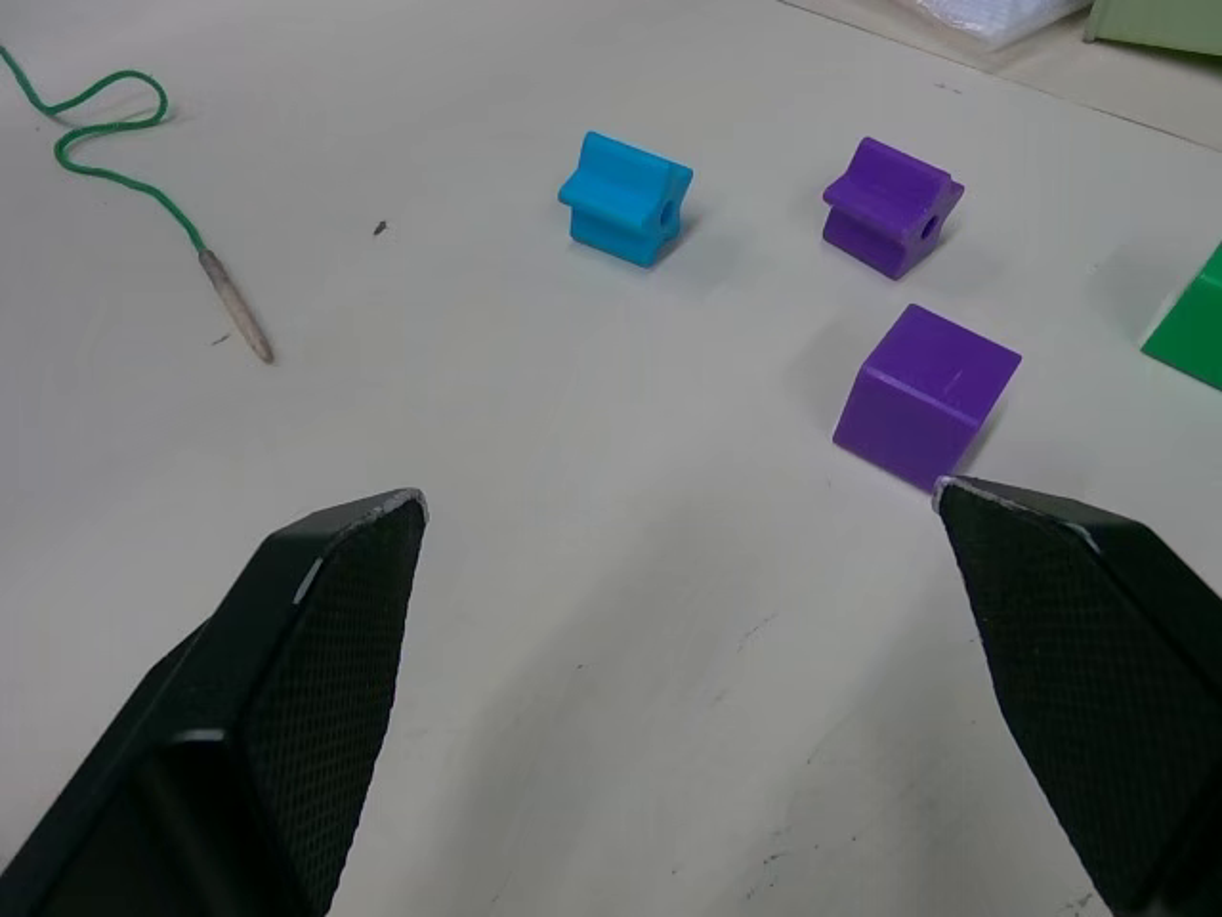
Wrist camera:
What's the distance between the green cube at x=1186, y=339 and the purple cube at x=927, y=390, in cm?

9.8 cm

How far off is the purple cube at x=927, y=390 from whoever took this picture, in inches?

6.6 in

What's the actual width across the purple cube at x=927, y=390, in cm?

2.9 cm

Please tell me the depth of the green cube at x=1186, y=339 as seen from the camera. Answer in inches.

8.1 in

